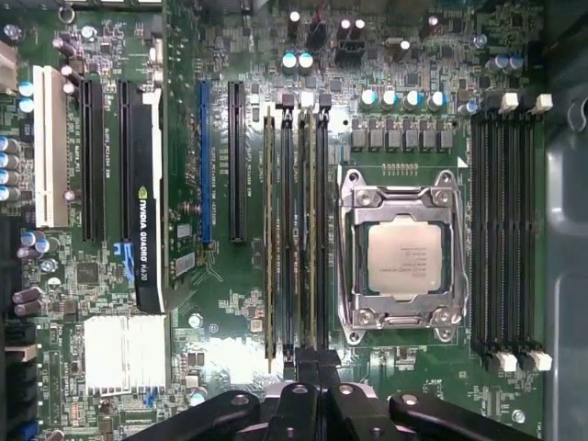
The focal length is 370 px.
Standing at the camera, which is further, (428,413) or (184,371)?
(184,371)

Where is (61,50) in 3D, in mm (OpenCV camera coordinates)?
(-127, -96, 197)

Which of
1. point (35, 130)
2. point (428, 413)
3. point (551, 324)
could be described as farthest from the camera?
point (551, 324)

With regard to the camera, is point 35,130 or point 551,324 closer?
point 35,130

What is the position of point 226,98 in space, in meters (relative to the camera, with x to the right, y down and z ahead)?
(-0.038, -0.074, 0.211)

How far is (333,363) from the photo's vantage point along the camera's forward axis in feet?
0.465

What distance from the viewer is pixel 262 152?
212mm

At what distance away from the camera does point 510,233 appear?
0.709ft

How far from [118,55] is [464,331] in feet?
0.856

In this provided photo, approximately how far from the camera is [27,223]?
0.201m

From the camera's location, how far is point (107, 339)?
200 mm

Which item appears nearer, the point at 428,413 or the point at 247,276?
the point at 428,413

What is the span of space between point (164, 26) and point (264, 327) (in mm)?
160

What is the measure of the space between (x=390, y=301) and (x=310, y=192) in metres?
0.079

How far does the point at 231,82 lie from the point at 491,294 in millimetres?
196

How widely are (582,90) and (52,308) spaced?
1.051 ft

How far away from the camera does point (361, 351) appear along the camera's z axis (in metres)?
0.217

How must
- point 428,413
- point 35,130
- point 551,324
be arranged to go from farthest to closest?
point 551,324 > point 35,130 > point 428,413

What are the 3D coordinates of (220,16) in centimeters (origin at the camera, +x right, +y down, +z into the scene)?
(-4.2, -12.2, 21.0)

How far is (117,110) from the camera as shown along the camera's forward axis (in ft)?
0.678

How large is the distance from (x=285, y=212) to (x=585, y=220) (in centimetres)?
16.7

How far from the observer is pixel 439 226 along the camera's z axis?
21.4 centimetres

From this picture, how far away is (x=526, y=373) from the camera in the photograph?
222 mm
